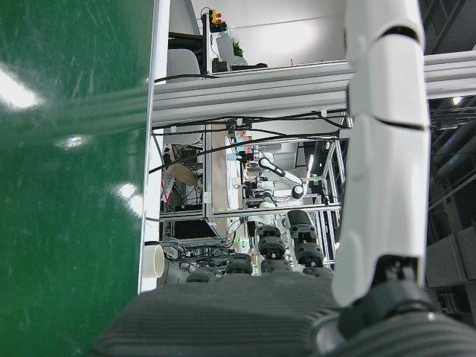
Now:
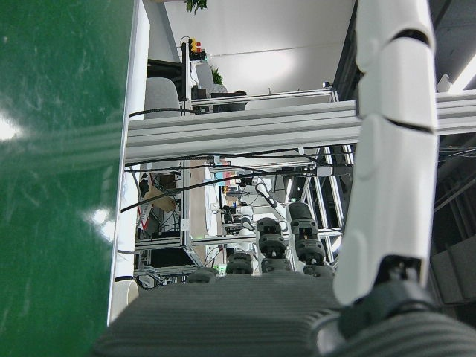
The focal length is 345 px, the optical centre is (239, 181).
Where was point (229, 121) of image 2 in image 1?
[251, 84]
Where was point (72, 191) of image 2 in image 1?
[103, 140]
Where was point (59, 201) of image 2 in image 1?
[91, 147]
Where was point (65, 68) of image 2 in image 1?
[93, 20]
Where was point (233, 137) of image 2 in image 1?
[255, 99]
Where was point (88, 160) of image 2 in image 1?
[117, 113]
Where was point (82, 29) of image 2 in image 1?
out of view
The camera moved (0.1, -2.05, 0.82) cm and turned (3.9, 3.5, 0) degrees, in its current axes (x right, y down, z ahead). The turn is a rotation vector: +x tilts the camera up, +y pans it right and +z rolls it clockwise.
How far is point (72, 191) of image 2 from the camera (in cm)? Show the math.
In image 1: (103, 140)
Lens distortion: small
Corrected for the turn = (103, 140) rotated by (-3.9, -3.5, 0) degrees = (79, 163)
Disparity in y = 163 - 191 = -28 px
Pixels from centre = 163 - 181 = -18 px
Depth = (focal length × move down - pixels from centre × move ahead) / disparity = (345 × (-2.05) - (-18) × 0.82) / (-28) = (-707.25 - (-14.76)) / (-28) = -692.49 / (-28) = 24.7 cm
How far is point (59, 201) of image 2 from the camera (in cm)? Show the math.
In image 1: (91, 147)
Lens distortion: small
Corrected for the turn = (91, 147) rotated by (-3.9, -3.5, 0) degrees = (66, 170)
Disparity in y = 170 - 201 = -31 px
Pixels from centre = 170 - 181 = -11 px
Depth = (focal length × move down - pixels from centre × move ahead) / disparity = (345 × (-2.05) - (-11) × 0.82) / (-31) = (-707.25 - (-9.02)) / (-31) = -698.23 / (-31) = 22.5 cm
